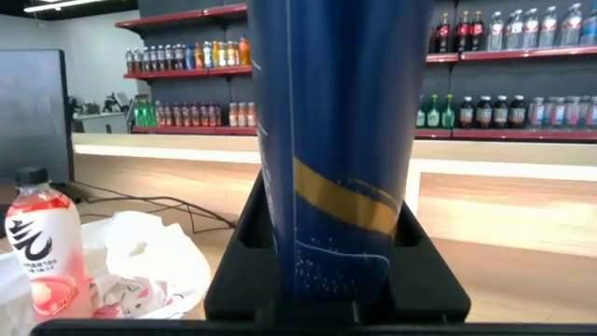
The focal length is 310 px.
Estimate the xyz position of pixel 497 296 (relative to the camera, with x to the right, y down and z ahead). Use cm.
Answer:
(25.7, 16.5, 38.8)

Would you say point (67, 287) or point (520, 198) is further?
point (520, 198)

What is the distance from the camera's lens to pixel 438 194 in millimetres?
488

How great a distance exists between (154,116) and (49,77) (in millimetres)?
1527

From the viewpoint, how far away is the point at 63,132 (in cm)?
60.1

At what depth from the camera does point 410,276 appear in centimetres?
7.0

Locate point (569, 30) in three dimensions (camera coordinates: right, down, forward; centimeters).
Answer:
(123.4, -62.2, 137.4)

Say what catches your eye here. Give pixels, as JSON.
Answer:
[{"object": "tube", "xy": [336, 139]}]

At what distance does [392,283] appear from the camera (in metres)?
0.068

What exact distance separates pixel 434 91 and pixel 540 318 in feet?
5.430

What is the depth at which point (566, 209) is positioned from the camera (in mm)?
438

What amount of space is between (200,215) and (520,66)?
177.6cm

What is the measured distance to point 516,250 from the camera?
18.77 inches

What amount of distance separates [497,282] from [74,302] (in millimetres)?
529

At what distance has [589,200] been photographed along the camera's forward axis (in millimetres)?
424

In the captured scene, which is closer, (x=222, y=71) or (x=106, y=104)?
(x=222, y=71)

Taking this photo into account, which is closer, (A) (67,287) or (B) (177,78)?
(A) (67,287)

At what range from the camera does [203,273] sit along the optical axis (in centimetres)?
34.4
